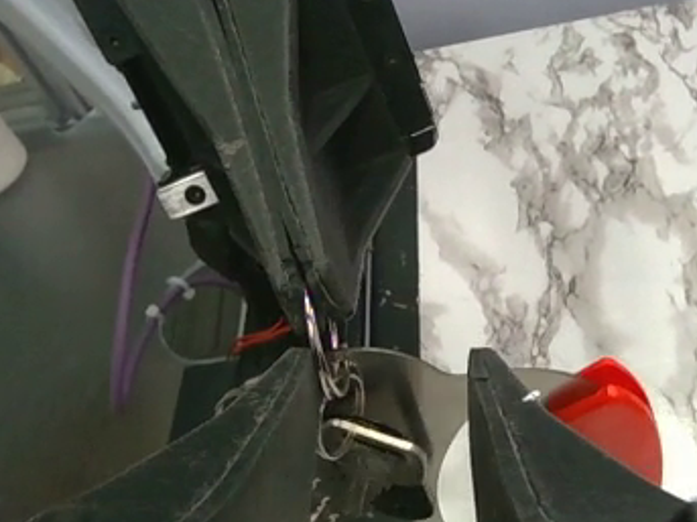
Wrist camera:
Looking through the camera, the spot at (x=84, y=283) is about 63.9 cm away.
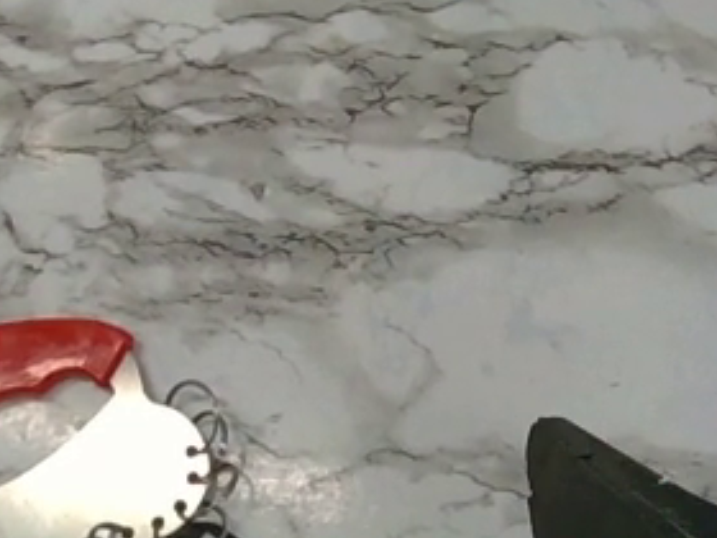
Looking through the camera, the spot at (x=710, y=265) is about 32.3 cm away.
